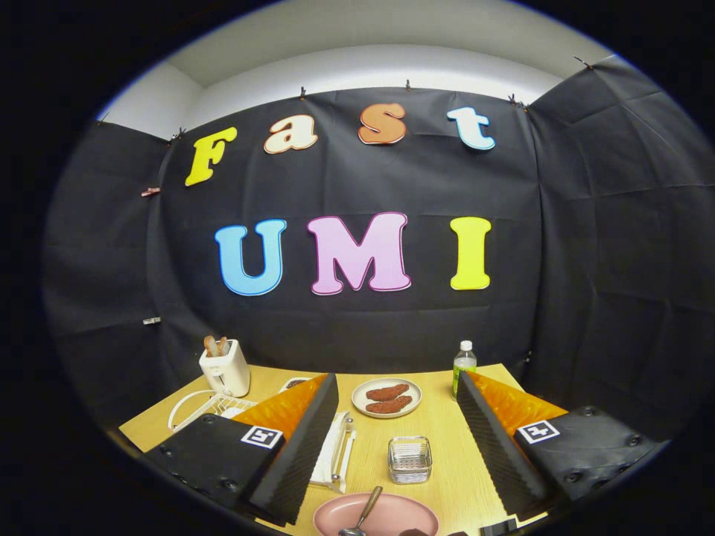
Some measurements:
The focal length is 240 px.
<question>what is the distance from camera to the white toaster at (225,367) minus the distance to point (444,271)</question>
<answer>about -0.227m</answer>
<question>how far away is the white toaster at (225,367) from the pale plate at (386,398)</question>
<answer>about 0.478m</answer>
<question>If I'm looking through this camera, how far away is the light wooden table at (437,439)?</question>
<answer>about 0.388m</answer>
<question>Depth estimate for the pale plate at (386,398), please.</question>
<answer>about 0.570m</answer>
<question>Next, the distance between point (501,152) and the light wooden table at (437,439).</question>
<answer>about 1.150m</answer>
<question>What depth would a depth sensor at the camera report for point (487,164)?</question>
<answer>about 0.785m</answer>
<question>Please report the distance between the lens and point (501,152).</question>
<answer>about 0.775m</answer>
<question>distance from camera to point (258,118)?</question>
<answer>about 0.833m</answer>
